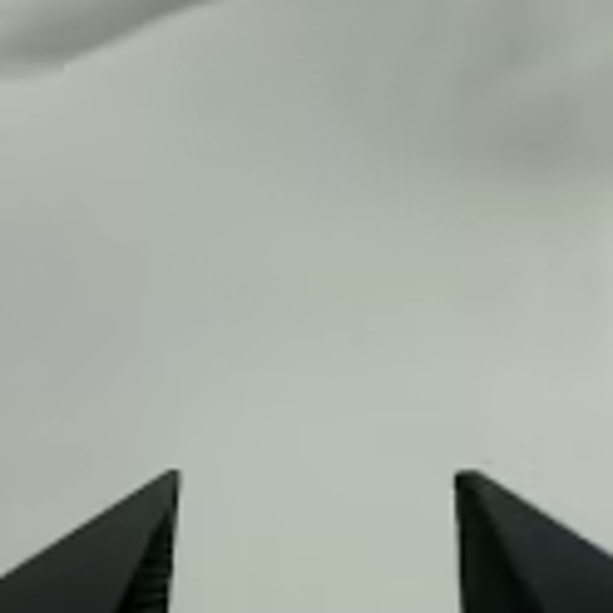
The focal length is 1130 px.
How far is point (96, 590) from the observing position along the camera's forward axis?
0.469ft

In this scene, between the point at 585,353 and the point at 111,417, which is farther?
the point at 111,417

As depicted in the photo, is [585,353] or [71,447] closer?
[585,353]

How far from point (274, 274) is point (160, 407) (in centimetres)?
6.1

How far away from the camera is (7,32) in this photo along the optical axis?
1.016 feet

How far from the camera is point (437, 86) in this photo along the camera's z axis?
241 mm

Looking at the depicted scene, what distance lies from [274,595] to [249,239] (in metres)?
0.103

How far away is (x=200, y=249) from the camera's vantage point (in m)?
0.294

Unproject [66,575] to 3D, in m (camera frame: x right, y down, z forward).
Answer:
(-0.031, 0.035, 0.147)

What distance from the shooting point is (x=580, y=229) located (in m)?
0.233

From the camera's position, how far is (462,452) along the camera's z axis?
0.877 ft

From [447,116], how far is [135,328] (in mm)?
117

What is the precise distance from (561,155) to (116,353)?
0.148 meters

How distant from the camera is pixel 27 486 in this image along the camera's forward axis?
0.363m

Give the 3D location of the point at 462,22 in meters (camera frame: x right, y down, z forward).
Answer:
(0.032, -0.059, 0.234)

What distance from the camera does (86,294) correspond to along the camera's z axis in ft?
1.059

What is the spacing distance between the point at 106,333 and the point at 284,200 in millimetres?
79

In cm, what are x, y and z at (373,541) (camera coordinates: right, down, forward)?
(1.7, 6.0, 29.2)

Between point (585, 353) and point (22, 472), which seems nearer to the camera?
point (585, 353)

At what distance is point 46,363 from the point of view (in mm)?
341

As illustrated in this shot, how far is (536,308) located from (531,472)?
0.130 ft
